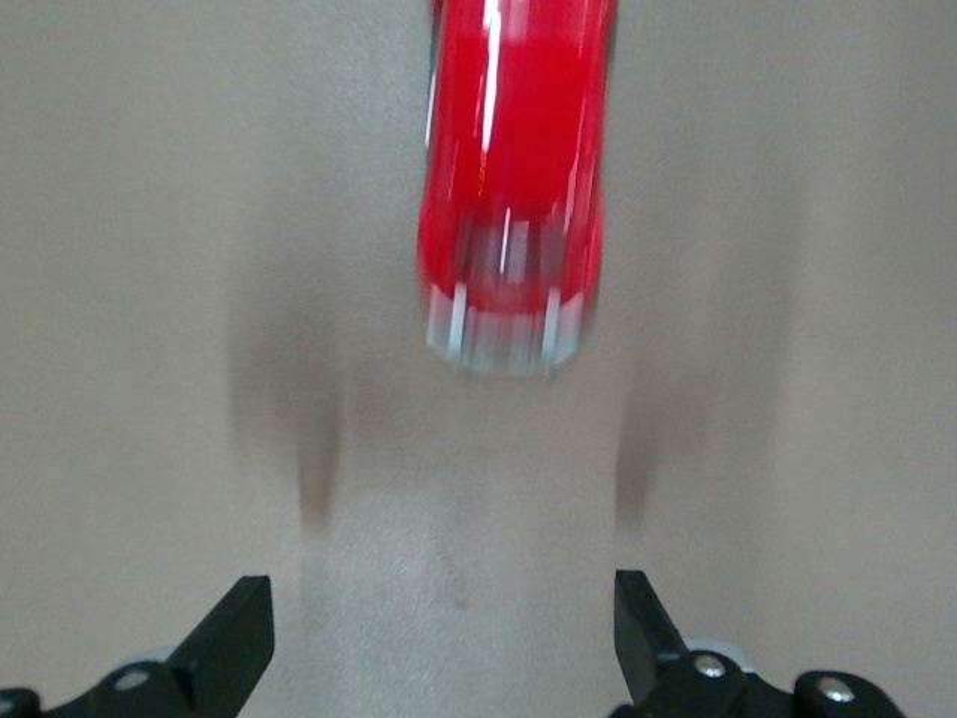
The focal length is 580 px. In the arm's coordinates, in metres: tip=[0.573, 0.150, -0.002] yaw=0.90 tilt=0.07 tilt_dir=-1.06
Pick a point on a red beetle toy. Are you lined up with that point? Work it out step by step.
Red beetle toy: pixel (510, 223)
Where the gripper would land: (447, 578)
Gap right in the image ~ 0.018 m
Gap up in the image ~ 0.098 m
Image right, in the arm's axes = (cos(yaw), sin(yaw)) = (cos(0.90), sin(0.90)) = (0.622, 0.783)
Image up, in the arm's axes = (-sin(yaw), cos(yaw)) = (-0.783, 0.622)
Move = gap right * image right + gap up * image up = 0.018 * (0.622, 0.783) + 0.098 * (-0.783, 0.622) = (-0.066, 0.075) m
Goal = tip + move = (0.573, 0.150) + (-0.066, 0.075) = (0.507, 0.225) m
Length of the move = sqrt((-0.066)**2 + 0.075**2) = 0.100 m
Lined up (within 0.02 m)? 0.100 >= 0.02, so no
